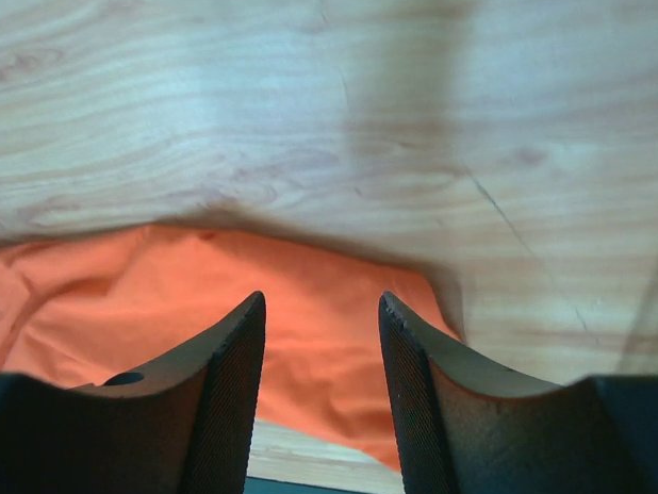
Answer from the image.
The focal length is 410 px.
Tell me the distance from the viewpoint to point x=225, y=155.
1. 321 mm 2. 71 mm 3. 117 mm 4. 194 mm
4.
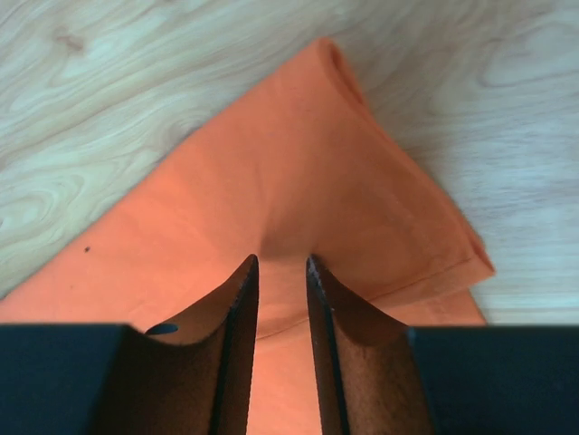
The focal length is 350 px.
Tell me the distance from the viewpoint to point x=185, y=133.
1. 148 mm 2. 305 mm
1.
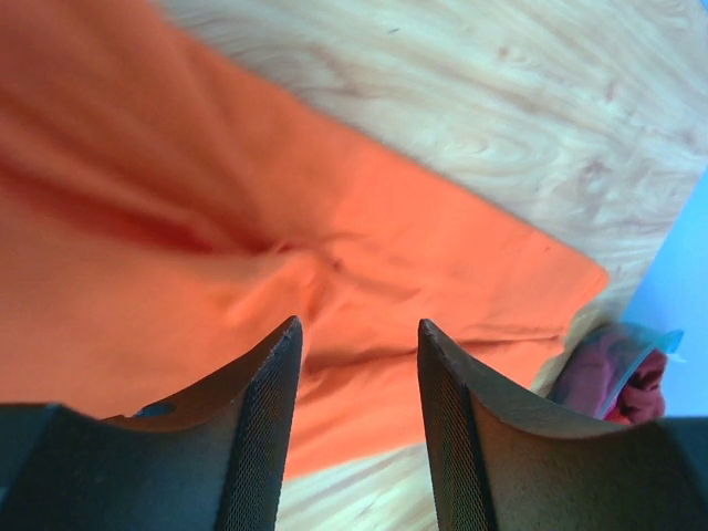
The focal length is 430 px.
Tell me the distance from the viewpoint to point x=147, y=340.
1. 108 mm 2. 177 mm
2.
